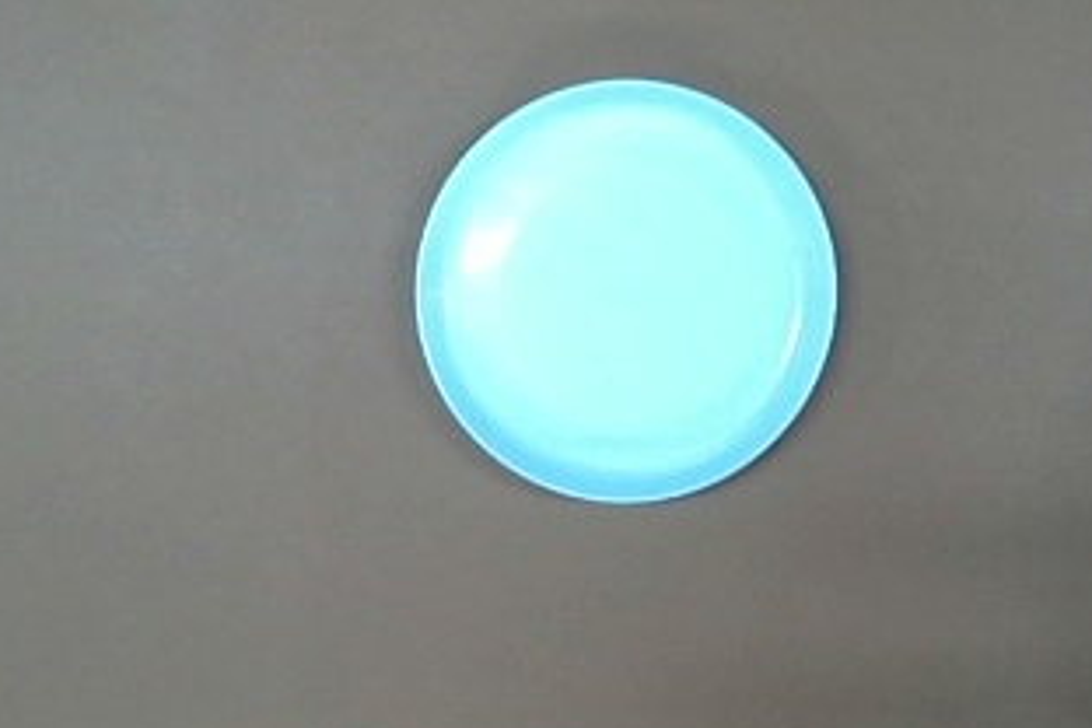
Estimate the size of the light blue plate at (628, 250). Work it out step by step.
True size ≈ 18.5 cm
Edge pixels: (626, 82), (626, 502)
Size in the image = 502 − 82 = 420 px
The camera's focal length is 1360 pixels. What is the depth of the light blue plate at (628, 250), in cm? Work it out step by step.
Depth = focal length × true size ÷ size in the image = 1360 × 18.5 ÷ 420 = 59.9 cm
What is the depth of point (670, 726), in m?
0.634
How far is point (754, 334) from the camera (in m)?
0.608
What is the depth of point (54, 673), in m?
0.642
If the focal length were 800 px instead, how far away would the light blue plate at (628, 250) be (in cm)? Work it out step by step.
Depth = focal length × true size ÷ size in the image = 800 × 18.5 ÷ 420 = 35.2 cm
